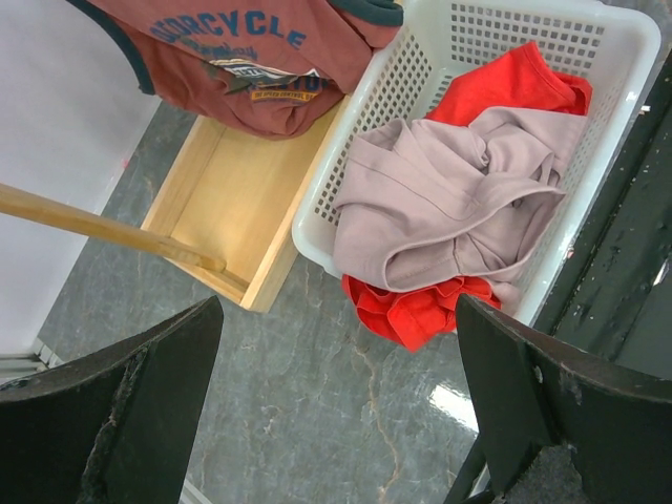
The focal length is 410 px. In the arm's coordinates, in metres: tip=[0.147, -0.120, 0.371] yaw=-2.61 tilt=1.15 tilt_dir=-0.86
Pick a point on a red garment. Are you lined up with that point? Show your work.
Red garment: at (410, 319)
Spot straight below the gripper: (438, 333)
Gap right in the image: about -0.023 m
Gap up in the image: about 0.011 m
Image right, in the arm's axes = (cos(yaw), sin(yaw)) = (cos(-2.61), sin(-2.61)) = (-0.862, -0.507)
Image up, in the arm's axes = (-sin(yaw), cos(yaw)) = (0.507, -0.862)
Move = gap right * image right + gap up * image up = -0.023 * (-0.862, -0.507) + 0.011 * (0.507, -0.862) = (0.025, 0.002) m
New position = tip + move = (0.147, -0.120) + (0.025, 0.002) = (0.172, -0.118) m
Distance to move = sqrt(0.025^2 + 0.002^2) = 0.025 m
Lined up (within 0.02 m)? 0.025 >= 0.02, so no
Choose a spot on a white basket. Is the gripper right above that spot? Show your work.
White basket: at (593, 41)
Spot straight below the gripper: (438, 333)
Gap right in the image: about 0.168 m
Gap up in the image: about 0.292 m
Image right, in the arm's axes = (cos(yaw), sin(yaw)) = (cos(-2.61), sin(-2.61)) = (-0.862, -0.507)
Image up, in the arm's axes = (-sin(yaw), cos(yaw)) = (0.507, -0.862)
Move = gap right * image right + gap up * image up = 0.168 * (-0.862, -0.507) + 0.292 * (0.507, -0.862) = (0.003, -0.337) m
New position = tip + move = (0.147, -0.120) + (0.003, -0.337) = (0.150, -0.457) m
Distance to move = sqrt(0.003^2 + (-0.337)^2) = 0.337 m
Lined up (within 0.02 m)? 0.337 >= 0.02, so no
